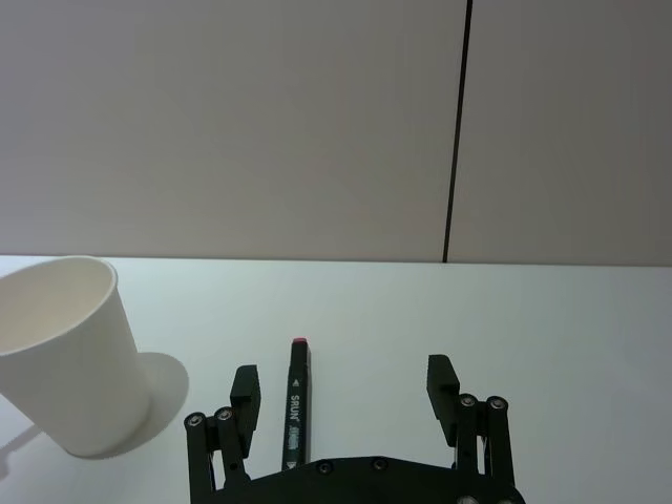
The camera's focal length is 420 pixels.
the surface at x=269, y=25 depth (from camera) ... 13 inches.
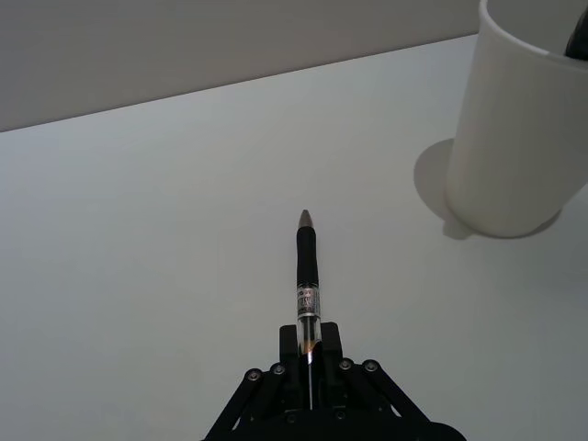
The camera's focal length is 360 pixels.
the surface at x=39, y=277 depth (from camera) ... 8 inches.
